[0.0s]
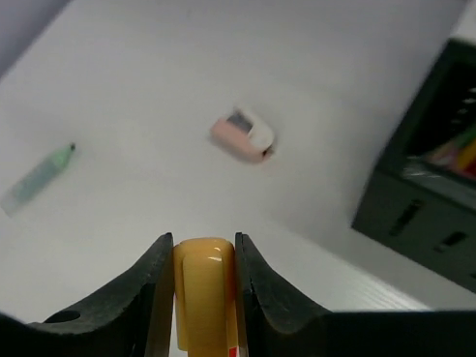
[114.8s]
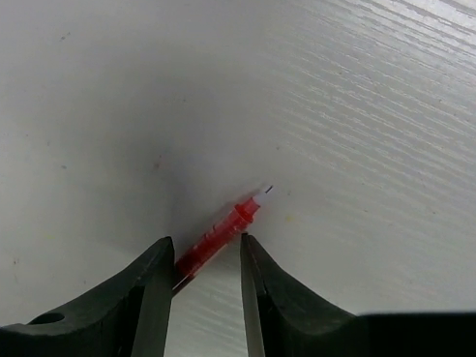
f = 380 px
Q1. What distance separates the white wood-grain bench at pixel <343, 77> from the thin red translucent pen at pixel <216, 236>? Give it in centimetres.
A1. The estimated distance from the thin red translucent pen at pixel <216, 236> to the white wood-grain bench at pixel <343, 77> is 7.3 centimetres.

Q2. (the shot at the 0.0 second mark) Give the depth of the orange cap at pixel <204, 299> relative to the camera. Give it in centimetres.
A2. The orange cap at pixel <204, 299> appears at a camera distance of 12.7 centimetres.

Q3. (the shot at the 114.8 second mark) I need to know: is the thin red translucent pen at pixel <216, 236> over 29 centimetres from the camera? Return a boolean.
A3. false

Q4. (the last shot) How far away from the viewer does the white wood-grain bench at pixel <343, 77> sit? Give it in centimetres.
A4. The range from the camera to the white wood-grain bench at pixel <343, 77> is 12.8 centimetres.

